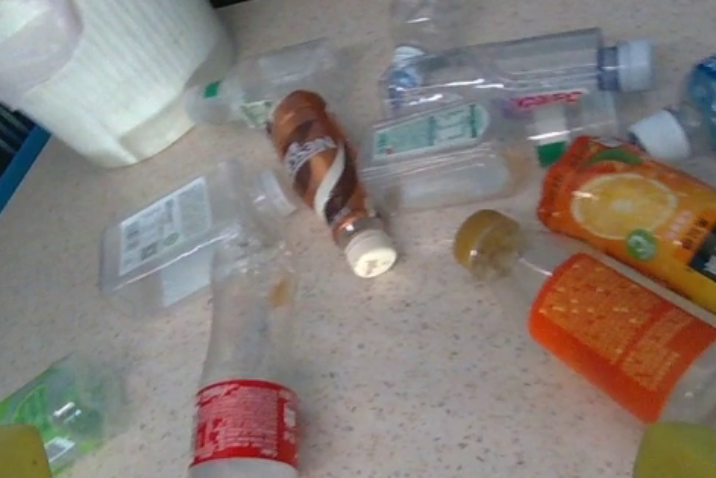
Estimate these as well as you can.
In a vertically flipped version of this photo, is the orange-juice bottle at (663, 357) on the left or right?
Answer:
Right.
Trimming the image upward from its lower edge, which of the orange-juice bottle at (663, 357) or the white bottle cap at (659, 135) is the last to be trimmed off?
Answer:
The white bottle cap.
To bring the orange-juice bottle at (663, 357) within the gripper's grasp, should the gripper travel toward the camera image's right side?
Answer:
Yes.
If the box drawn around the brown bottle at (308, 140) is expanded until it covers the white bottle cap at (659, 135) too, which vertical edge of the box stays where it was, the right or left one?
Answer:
Left.
